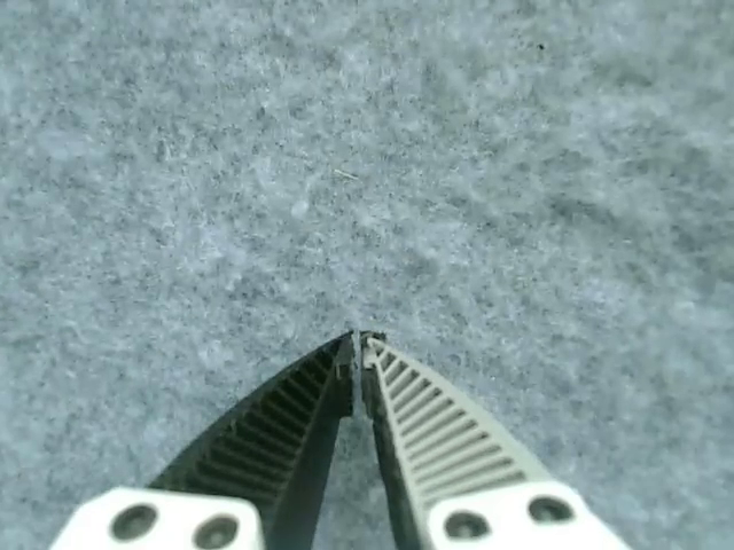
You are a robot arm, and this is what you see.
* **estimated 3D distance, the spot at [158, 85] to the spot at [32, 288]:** 6.2 cm
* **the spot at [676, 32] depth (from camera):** 12.2 cm
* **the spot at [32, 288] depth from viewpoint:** 13.5 cm
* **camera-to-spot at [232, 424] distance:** 10.7 cm
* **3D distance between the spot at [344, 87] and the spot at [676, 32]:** 8.0 cm
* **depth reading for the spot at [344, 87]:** 12.9 cm
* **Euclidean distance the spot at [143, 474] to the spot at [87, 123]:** 9.5 cm
